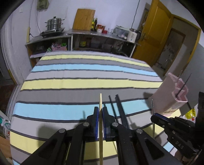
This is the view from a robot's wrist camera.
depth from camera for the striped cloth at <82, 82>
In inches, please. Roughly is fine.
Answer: 10 inches, roughly.
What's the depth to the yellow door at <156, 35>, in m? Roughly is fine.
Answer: 1.01 metres, roughly.
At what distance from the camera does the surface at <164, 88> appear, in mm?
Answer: Around 203 millimetres.
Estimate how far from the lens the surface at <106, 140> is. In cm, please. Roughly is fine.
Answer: Somewhere near 7 centimetres.
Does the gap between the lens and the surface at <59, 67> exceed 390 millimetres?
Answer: no
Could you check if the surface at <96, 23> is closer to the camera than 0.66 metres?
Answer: no
